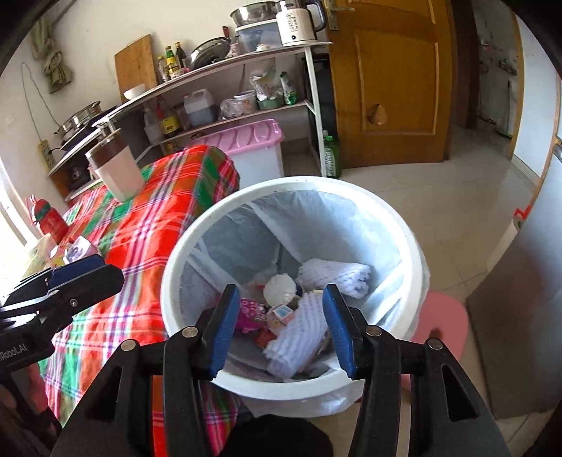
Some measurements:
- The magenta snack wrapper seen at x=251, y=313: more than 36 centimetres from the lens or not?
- No.
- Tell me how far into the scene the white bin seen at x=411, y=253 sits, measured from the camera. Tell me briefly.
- 15.8 centimetres or so.
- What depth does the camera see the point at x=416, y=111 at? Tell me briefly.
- Depth: 88.0 centimetres.
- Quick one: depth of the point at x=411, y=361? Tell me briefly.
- Approximately 6.1 centimetres.
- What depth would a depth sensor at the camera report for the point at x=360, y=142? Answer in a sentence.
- Its depth is about 105.1 centimetres.
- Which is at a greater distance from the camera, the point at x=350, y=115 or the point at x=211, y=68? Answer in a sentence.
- The point at x=350, y=115 is further.
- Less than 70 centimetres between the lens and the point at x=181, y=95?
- No.
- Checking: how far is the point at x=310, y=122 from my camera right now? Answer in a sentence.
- Its depth is about 119.9 centimetres.
